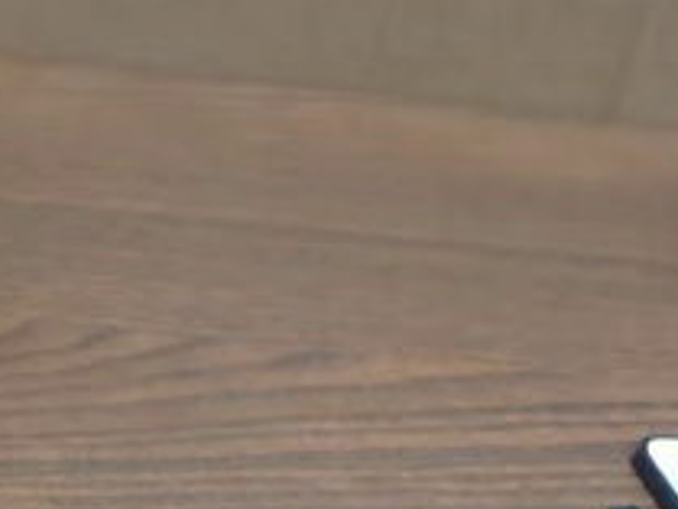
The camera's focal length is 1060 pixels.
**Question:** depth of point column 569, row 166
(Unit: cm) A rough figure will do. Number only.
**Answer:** 61

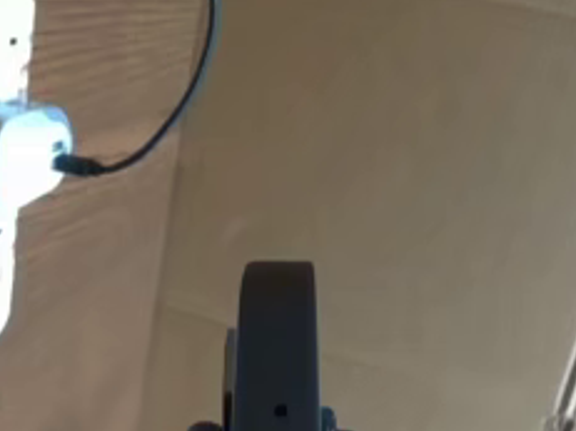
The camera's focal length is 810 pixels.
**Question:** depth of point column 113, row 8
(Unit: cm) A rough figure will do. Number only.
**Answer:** 58

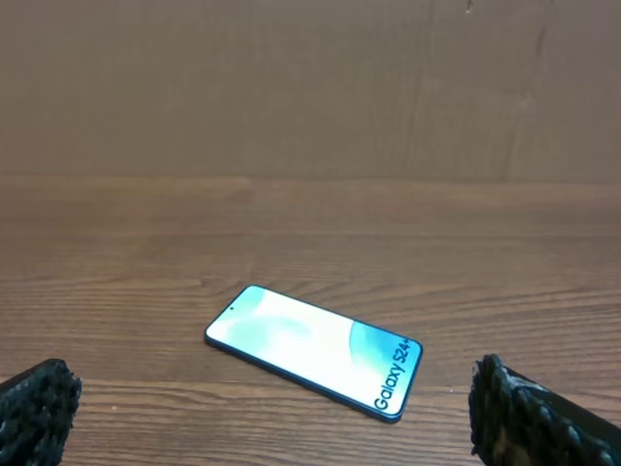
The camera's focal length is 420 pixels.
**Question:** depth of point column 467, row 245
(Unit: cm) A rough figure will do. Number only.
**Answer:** 48

